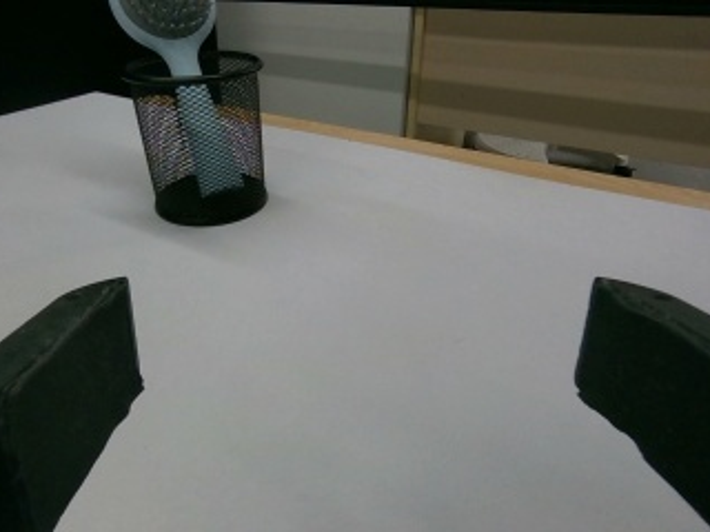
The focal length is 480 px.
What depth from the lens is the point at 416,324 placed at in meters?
0.241

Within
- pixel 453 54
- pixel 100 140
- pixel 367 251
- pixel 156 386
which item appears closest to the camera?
pixel 156 386

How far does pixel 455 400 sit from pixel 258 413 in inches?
3.17

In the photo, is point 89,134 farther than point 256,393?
Yes

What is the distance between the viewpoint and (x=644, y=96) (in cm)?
123.8

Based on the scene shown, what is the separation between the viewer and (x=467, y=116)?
1.476 metres

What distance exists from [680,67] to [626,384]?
138.1 centimetres

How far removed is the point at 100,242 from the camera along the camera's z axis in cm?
29.9

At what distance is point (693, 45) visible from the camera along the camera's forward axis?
114.4 cm

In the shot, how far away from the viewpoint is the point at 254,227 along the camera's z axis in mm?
322

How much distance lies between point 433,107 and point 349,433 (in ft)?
4.782

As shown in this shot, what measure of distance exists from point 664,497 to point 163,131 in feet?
0.975

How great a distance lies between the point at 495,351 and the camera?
227mm

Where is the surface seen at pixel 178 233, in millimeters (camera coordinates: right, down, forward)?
(-117, -21, 312)

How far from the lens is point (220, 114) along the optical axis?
0.948ft

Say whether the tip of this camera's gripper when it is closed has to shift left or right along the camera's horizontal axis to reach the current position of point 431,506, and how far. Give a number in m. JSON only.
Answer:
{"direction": "right", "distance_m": 0.027}

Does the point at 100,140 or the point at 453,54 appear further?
the point at 453,54

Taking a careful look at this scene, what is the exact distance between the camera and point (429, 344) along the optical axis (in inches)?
9.06

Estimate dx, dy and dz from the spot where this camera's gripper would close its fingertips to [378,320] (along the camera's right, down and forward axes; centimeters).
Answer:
(1.3, 2.1, 13.1)

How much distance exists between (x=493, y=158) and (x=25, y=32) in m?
1.115

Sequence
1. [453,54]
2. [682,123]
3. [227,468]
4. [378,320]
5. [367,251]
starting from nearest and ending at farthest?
[227,468], [378,320], [367,251], [682,123], [453,54]

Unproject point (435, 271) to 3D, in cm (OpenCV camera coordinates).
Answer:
(4.6, 0.3, 28.3)

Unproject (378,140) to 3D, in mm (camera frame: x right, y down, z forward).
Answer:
(25, -137, 532)

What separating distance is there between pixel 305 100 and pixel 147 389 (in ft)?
5.212

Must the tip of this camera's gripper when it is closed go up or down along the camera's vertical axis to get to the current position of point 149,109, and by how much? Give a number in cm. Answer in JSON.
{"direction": "up", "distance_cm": 10.2}

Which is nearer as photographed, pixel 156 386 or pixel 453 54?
pixel 156 386

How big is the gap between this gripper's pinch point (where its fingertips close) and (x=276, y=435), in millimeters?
95
